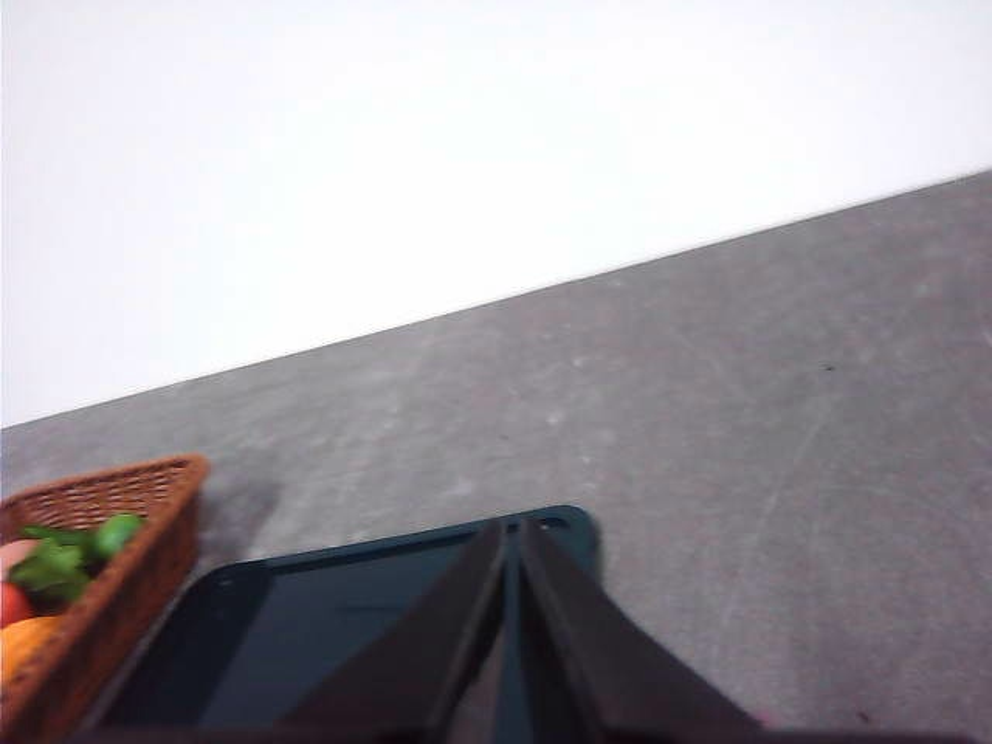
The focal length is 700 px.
Relative to the end effector, the tray at [312, 628] falls on the left.
The estimated depth of the tray at [312, 628] from the camera is 39.1 centimetres.
To aim directly at the tray at [312, 628], the end effector must shift, in its own camera frame, down.
